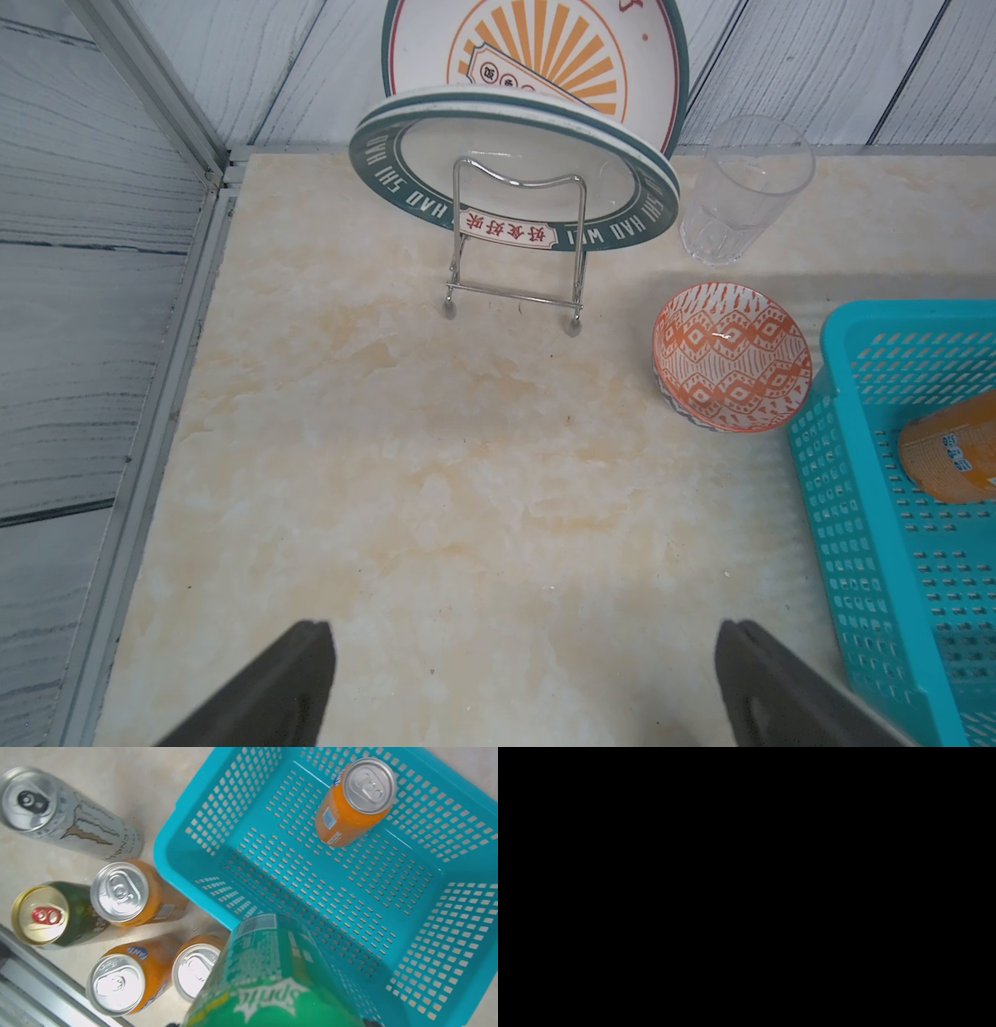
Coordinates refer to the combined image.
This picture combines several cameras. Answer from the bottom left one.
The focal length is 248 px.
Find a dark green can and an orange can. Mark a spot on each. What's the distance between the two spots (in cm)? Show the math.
Dark green can: at (49, 915), depth ≈ 23.1 cm
Orange can: at (354, 803), depth ≈ 24.9 cm
Offset in the image plane ≈ 30.9 cm
Depth offset = 24.9 - 23.1 = 1.8 cm
Distance = √(offset in the image plane² + depth offset²) = √(30.9² + 1.8²) = 31.0 cm
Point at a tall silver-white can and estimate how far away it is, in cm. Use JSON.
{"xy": [75, 819], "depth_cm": 22.8}
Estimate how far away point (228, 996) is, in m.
0.066
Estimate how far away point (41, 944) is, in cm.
23.0
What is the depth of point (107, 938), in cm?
30.0
